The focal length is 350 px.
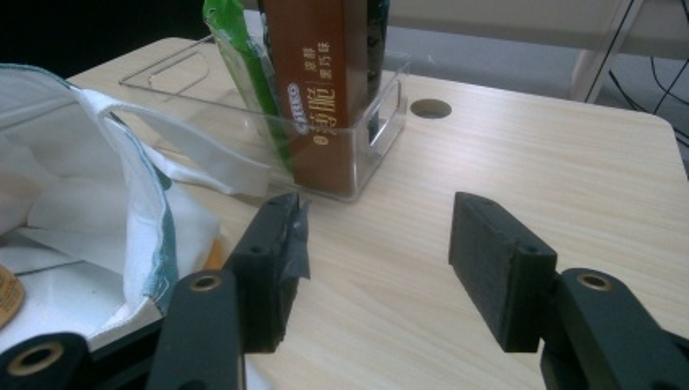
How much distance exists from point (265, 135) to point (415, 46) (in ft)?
7.16

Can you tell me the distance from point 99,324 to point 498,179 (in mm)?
338

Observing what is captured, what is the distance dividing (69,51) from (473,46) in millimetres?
2053

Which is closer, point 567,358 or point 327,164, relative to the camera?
point 567,358

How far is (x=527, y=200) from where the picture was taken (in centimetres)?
30.5

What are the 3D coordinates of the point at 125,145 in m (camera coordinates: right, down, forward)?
(-0.100, -0.024, 0.162)

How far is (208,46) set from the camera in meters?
0.43

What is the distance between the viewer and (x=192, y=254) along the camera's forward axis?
223 millimetres

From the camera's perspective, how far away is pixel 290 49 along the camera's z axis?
0.770 ft

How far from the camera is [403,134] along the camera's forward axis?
15.35 inches

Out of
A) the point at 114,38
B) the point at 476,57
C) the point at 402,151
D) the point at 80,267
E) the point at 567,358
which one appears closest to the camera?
the point at 567,358

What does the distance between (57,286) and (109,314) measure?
5.6cm

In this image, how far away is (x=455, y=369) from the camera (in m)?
0.21

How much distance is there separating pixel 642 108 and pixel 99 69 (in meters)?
1.93

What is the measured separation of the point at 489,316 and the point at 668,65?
240.8cm

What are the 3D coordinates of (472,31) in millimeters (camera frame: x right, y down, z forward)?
(528, -683, 1445)

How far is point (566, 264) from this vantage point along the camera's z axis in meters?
0.26

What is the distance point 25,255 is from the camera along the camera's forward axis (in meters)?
0.28

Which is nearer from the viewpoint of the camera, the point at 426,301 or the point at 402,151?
the point at 426,301

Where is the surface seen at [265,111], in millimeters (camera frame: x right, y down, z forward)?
(-63, -69, 283)

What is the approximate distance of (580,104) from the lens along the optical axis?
0.42 meters

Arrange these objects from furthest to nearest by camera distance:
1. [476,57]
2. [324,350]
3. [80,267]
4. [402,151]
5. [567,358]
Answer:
[476,57] → [402,151] → [80,267] → [324,350] → [567,358]
